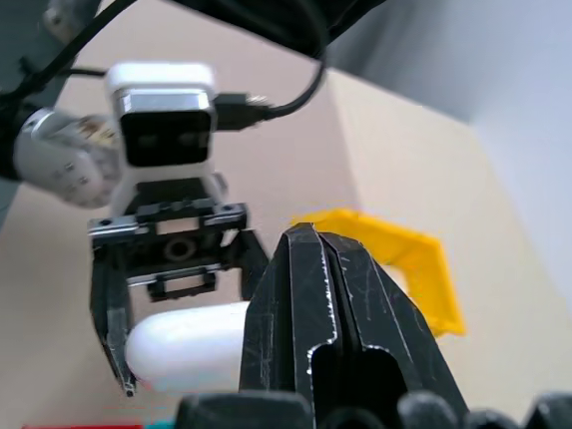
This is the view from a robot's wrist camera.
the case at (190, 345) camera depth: 5 inches
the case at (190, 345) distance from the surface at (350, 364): 3 inches
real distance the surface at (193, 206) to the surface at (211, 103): 2 inches
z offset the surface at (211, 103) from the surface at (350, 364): 5 inches
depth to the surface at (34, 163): 10 inches
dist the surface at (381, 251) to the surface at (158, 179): 13 inches
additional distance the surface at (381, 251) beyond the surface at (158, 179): 11 inches
